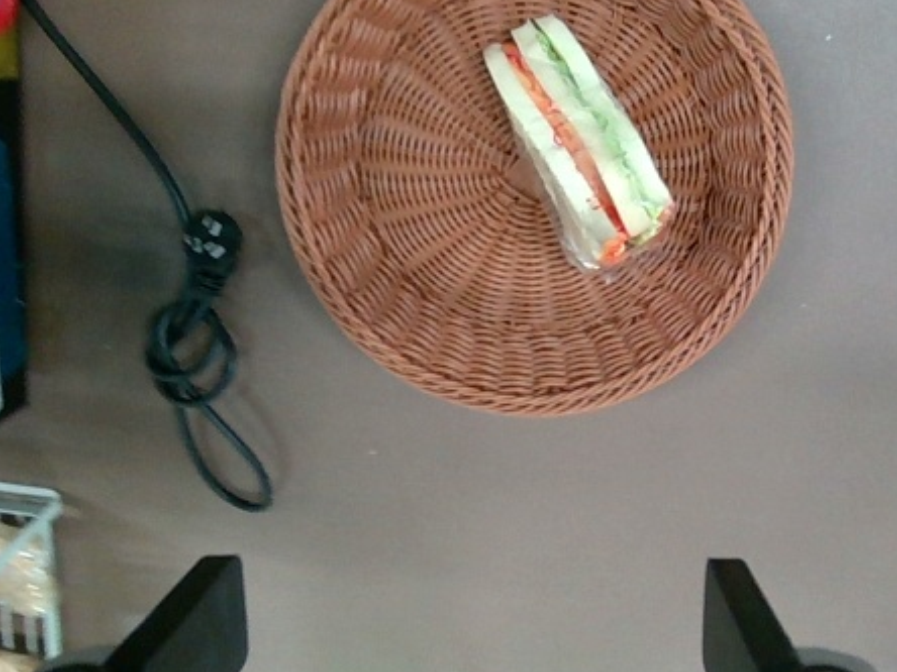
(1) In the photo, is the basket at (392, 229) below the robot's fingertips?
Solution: No.
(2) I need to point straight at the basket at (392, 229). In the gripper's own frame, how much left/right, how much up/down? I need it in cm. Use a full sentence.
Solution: The in-plane displacement from the gripper axis to the basket at (392, 229) amounts to 7.9 cm to the left and 5.3 cm up.
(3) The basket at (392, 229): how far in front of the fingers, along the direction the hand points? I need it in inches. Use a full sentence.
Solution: Ignoring sideways offset, the basket at (392, 229) is ahead of the fingertips along the gripper's pointing direction by 13.9 in.
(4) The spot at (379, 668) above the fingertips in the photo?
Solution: No.
